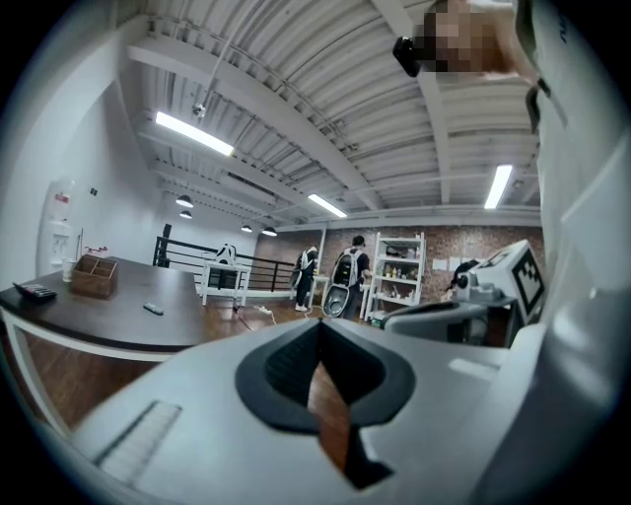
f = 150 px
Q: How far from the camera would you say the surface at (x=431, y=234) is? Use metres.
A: around 3.055 m
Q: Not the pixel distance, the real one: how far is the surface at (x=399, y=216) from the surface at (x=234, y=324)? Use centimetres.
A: around 430.6 cm
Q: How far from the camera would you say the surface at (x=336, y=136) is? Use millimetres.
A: around 1967 mm
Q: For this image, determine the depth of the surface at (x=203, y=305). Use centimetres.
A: around 204.6 cm
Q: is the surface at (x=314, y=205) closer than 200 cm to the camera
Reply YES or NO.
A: NO
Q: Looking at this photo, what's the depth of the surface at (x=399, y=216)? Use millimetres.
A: around 3649 mm
